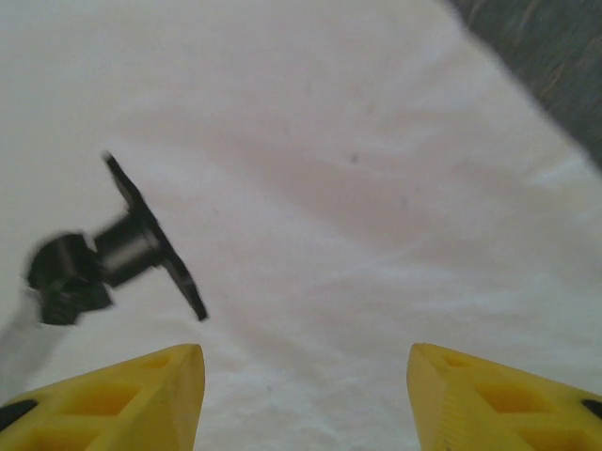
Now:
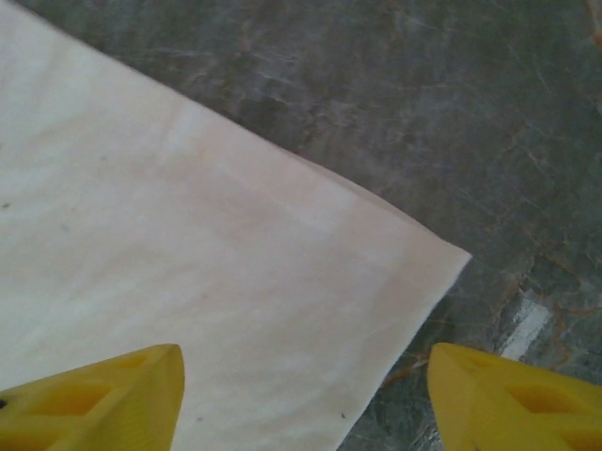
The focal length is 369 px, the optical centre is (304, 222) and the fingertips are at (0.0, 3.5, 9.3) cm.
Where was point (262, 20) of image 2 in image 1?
out of view
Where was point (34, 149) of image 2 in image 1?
[354, 219]
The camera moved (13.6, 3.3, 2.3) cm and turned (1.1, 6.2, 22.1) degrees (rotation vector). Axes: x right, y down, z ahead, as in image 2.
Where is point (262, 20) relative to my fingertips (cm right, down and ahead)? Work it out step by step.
Match in image 1: out of view, so can't triangulate
Estimated depth ≈ 15.5 cm
Right of the camera = (x − centre x) × depth ÷ focal length = (262 − 304) × 15.5 ÷ 369 = -1.8 cm
Down from the camera = (y − centre y) × depth ÷ focal length = (20 − 222) × 15.5 ÷ 369 = -8.5 cm
Offset = (right, down, depth) − fingertips = (-1.8, -8.5, 15.5) − (0.0, 3.5, 9.3) = (-1.8, -12.0, 6.2) cm
Would closing now pinch that exact spot? no
